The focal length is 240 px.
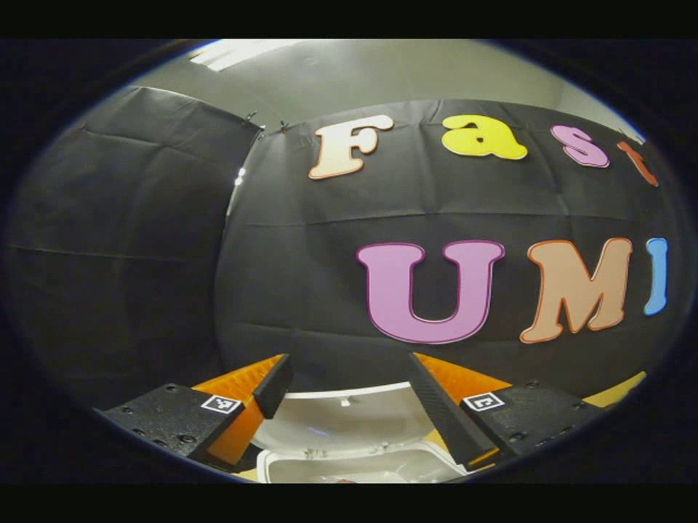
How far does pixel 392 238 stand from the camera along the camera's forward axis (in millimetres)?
499

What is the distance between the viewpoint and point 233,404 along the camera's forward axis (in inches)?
2.51

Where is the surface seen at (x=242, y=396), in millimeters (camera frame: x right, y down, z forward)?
(-48, 69, 78)

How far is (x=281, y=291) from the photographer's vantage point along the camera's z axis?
1.916 ft

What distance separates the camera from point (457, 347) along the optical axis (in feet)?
1.415

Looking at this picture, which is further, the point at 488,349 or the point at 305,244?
the point at 305,244

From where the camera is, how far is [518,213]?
1.275 ft

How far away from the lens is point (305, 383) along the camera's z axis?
0.540 metres

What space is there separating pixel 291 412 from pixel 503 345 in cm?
46.6

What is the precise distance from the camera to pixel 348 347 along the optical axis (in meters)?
0.523

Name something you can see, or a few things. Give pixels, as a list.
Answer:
- white garbage bin (356, 465)
- wooden table (618, 392)

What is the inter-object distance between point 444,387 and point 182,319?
65.0cm

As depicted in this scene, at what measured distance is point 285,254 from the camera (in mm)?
599

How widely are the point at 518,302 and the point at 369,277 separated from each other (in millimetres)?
340

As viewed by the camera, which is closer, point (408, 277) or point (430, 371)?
point (430, 371)

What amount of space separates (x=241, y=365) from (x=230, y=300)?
0.230 m

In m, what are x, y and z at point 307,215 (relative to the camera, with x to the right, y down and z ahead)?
(-0.113, -0.142, 0.602)
